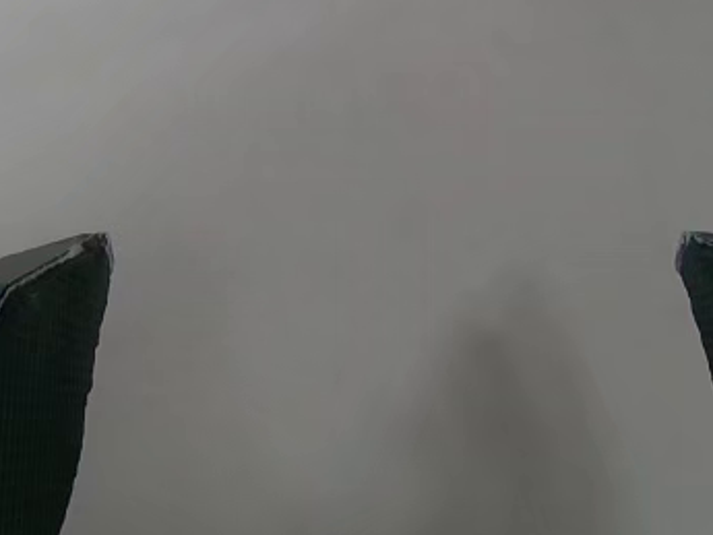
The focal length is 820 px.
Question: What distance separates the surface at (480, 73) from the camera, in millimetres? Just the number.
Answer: 159

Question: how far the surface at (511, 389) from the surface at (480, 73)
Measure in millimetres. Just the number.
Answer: 65

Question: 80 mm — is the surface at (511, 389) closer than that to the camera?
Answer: nope

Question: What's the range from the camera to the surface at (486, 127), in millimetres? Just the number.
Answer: 151

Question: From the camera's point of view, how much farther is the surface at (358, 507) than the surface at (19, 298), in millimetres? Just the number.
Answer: 42

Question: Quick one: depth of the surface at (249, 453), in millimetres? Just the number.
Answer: 120

